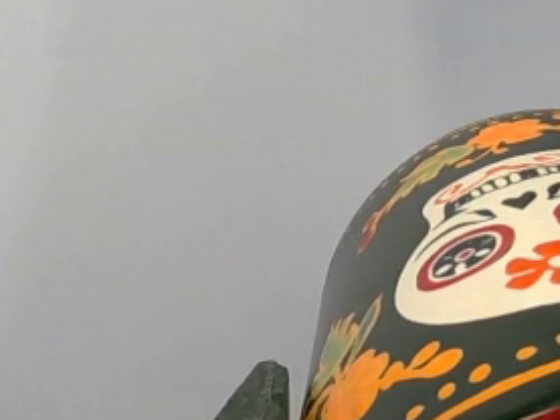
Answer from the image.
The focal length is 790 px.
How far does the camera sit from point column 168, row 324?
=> 57.0 centimeters.
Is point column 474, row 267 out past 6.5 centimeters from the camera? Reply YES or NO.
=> YES.
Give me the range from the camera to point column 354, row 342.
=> 10.9 centimeters.
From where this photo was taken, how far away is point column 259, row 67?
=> 59.3 centimeters.
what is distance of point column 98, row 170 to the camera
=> 53.9 centimeters.
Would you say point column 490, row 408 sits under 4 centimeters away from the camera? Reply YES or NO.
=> NO.
